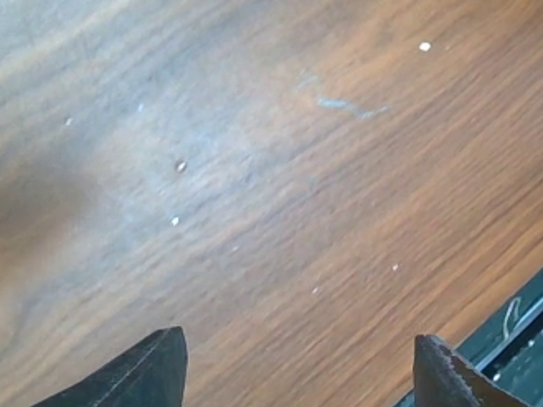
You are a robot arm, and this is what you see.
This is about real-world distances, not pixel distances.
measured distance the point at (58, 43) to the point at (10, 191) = 0.055 m
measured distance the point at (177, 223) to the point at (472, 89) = 0.175 m
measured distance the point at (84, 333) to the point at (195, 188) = 0.072 m
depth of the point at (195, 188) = 0.269 m
